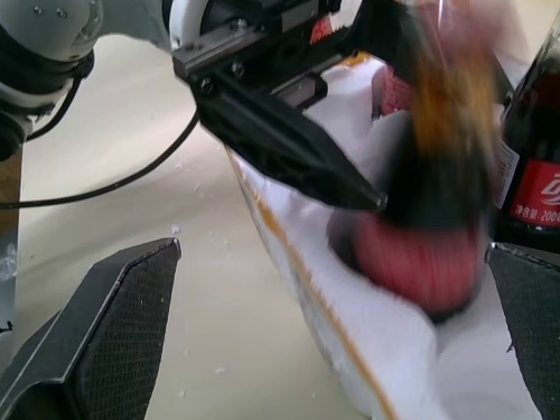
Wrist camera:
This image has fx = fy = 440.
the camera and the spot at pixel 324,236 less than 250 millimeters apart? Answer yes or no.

yes

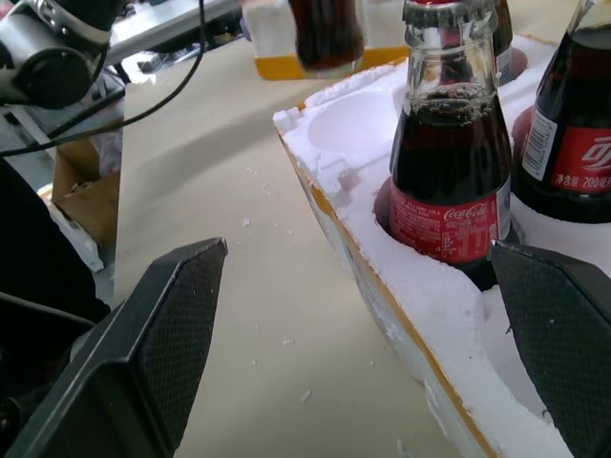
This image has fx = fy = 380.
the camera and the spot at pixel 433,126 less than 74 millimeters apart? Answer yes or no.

no

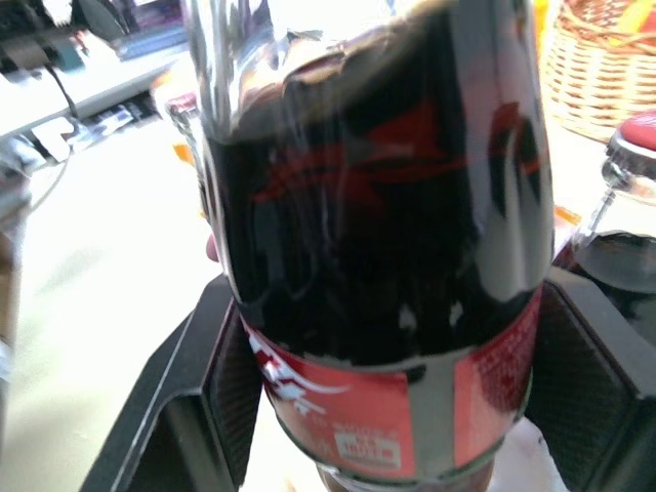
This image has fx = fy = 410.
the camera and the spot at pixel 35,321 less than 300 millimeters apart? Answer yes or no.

no

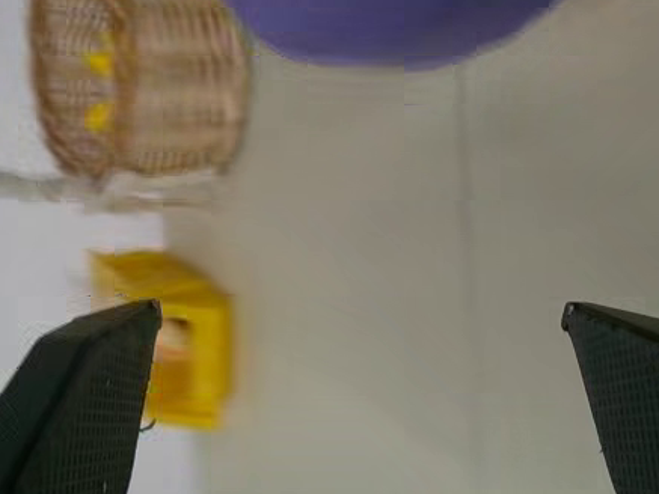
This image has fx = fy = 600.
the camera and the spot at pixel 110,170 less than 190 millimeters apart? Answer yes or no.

no

